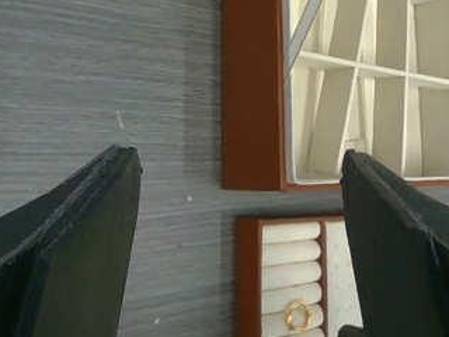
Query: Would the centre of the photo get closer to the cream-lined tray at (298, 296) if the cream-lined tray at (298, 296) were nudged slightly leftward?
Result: Yes.
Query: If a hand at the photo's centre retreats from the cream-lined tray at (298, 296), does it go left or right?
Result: Left.
